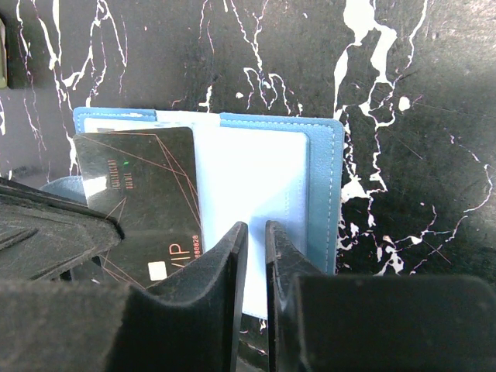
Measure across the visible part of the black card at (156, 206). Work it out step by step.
Real span ≈ 5.0 cm
Edges: (101, 212), (197, 203)
Span in the image = sqrt((197 - 101)^2 + (212 - 203)^2) = 96 px
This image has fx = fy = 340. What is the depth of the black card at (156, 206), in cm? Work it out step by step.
Depth = focal length * real span / span in the image = 340 * 5.0 / 96 = 17.7 cm
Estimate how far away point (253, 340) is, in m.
0.193
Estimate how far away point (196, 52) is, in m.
0.160
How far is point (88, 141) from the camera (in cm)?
16.1
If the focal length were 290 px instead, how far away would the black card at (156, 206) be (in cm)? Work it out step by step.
Depth = focal length * real span / span in the image = 290 * 5.0 / 96 = 15.1 cm
